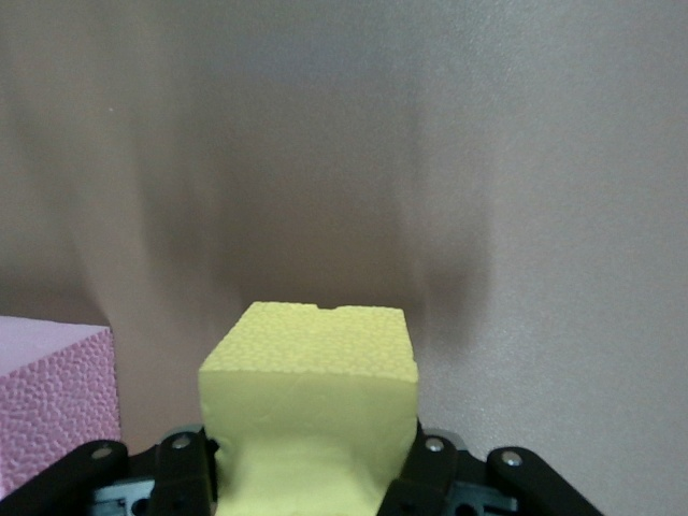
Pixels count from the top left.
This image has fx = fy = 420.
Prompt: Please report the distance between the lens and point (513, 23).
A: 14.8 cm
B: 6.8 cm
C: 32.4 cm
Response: A

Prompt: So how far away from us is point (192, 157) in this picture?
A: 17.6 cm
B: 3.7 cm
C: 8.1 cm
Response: A

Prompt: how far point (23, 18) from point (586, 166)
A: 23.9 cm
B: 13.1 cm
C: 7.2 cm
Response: A

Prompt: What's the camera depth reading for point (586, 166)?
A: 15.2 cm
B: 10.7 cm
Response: A

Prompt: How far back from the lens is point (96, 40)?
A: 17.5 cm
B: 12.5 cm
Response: A

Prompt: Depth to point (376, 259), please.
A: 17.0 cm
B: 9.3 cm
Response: A

